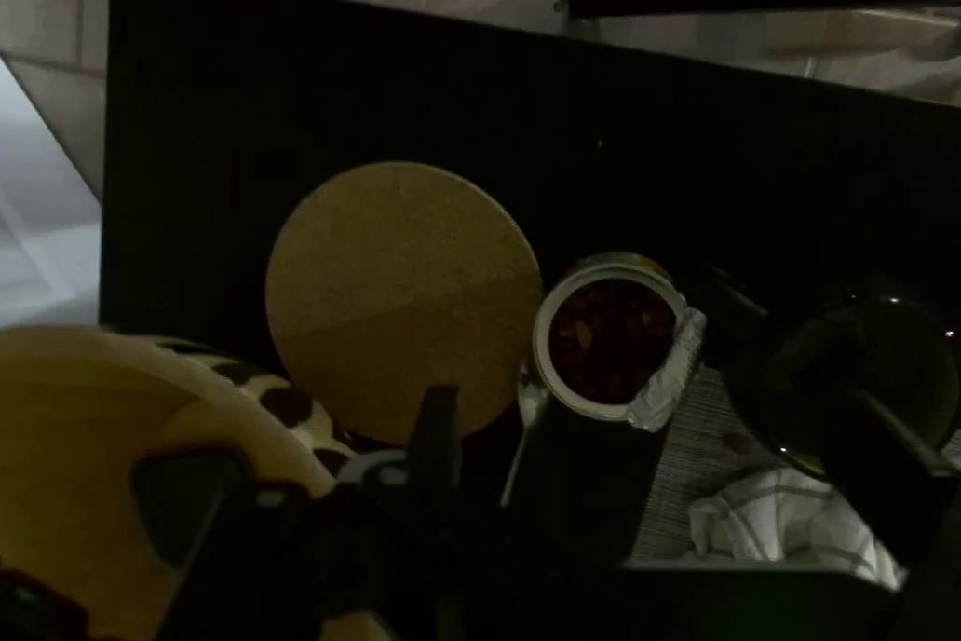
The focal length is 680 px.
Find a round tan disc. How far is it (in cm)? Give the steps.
Location: (401, 268)
Opposite edges: (361, 433), (439, 169)
Apparent size = √((439 - 361)² + (433 - 169)²) = 275 px
True size ≈ 17.9 cm
Distance = focal length · true size / apparent size = 680 · 17.9 / 275 = 44.3 cm
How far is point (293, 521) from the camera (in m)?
0.10
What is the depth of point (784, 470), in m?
0.41
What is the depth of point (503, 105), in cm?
40.0
